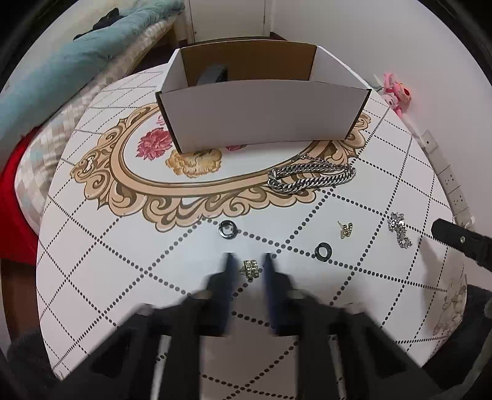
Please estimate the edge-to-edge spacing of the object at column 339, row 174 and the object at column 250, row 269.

approx. 58 mm

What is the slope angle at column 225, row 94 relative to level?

approx. 89 degrees

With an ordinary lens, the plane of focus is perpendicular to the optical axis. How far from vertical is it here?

approx. 64 degrees

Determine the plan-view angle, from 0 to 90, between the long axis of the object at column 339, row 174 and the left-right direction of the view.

approx. 13 degrees

